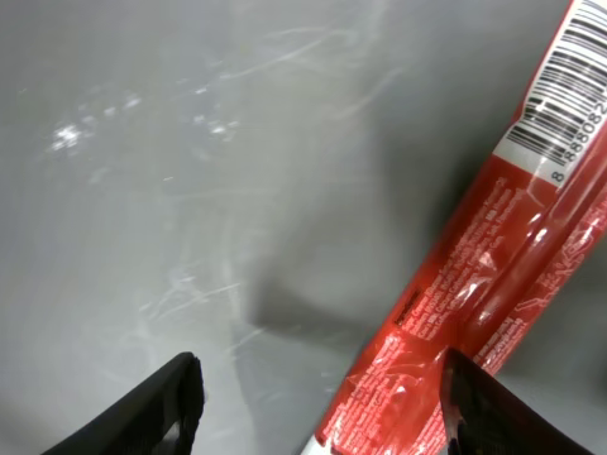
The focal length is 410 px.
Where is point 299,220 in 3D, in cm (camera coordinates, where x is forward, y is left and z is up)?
(10.5, 0.1, 0.2)

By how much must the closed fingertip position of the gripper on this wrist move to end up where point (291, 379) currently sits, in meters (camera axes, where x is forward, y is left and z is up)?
(0.021, 0.007, -0.009)

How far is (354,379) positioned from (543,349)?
0.047m

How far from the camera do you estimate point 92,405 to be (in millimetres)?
137

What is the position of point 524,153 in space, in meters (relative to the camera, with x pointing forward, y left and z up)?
(0.082, -0.046, 0.015)

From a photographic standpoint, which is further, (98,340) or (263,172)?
(98,340)

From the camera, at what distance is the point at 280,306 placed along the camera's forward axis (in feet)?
0.368

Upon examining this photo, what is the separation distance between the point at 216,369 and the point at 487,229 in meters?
0.085

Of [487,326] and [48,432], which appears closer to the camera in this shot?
[487,326]

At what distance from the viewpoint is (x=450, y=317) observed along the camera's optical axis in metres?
0.092

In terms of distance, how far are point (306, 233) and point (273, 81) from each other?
0.125ft

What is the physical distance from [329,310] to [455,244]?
38 millimetres

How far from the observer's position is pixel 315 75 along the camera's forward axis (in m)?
0.097

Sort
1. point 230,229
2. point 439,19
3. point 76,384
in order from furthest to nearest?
point 76,384 > point 230,229 > point 439,19

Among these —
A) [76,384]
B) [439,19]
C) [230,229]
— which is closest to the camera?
[439,19]

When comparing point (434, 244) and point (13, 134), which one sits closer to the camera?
point (434, 244)

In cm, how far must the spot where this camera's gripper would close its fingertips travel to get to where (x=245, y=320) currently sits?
2.9

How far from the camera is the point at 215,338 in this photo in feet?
0.392

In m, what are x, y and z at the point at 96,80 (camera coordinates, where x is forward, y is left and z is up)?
(0.110, 0.054, 0.039)

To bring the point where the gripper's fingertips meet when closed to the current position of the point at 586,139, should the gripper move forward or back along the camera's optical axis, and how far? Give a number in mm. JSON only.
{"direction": "back", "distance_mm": 17}

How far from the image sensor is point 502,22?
85 mm

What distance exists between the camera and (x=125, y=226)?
11.8cm

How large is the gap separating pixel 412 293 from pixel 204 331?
0.061 meters

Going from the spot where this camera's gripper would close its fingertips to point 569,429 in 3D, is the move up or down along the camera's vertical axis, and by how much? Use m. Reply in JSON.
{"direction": "down", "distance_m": 0.018}

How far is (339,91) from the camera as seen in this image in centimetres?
9.6

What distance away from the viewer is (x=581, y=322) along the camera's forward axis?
0.309 ft
